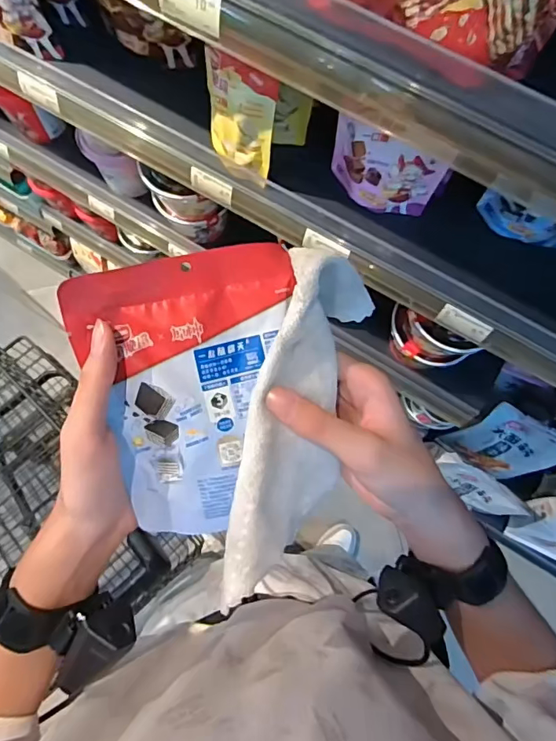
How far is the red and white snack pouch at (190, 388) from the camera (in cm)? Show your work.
Opposite edges: (185, 254), (185, 535)
Real span ≈ 17.5 cm
Span in pixels = 535 - 254 = 281 px
Focal length ≈ 480 px
Distance = focal length · real span / span in pixels = 480 · 17.5 / 281 = 29.9 cm
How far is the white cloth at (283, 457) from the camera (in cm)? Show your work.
Opposite edges: (312, 248), (237, 605)
Real span ≈ 23.7 cm
Span in pixels = √((312 - 237)² + (605 - 248)²) = 365 px
Distance = focal length · real span / span in pixels = 480 · 23.7 / 365 = 31.2 cm
